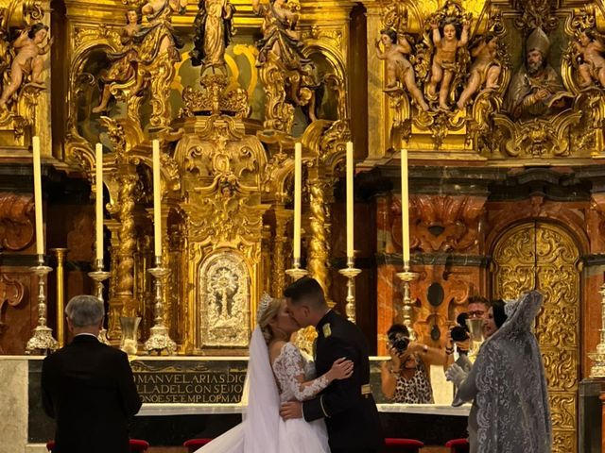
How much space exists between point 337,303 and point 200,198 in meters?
1.73

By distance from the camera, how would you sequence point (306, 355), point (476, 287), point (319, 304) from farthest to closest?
point (476, 287)
point (306, 355)
point (319, 304)

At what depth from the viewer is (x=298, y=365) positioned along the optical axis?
898 cm

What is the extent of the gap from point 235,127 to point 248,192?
527mm

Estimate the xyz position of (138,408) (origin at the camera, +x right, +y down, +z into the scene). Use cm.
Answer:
(-84, 93, 895)

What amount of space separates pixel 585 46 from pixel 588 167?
3.37ft

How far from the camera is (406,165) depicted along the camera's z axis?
13.1 m

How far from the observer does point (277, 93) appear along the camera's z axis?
13.9 m

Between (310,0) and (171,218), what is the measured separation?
8.58 feet

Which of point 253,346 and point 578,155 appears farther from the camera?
point 578,155

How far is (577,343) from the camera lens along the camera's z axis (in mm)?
14734

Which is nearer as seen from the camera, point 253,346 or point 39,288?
point 253,346

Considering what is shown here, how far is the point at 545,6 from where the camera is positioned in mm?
15211

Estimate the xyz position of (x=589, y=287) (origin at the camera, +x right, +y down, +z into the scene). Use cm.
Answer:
(238, 50, 1453)

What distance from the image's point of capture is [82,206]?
14719mm

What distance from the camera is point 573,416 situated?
14.7 m

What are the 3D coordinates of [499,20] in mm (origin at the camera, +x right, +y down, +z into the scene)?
(1669, -1749, 14859)

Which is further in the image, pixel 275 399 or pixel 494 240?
pixel 494 240

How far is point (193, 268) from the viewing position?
13531 mm

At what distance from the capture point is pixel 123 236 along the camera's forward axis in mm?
13688

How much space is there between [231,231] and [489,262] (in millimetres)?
2436

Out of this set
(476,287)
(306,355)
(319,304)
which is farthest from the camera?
(476,287)

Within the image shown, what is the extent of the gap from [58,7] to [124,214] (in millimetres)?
2312
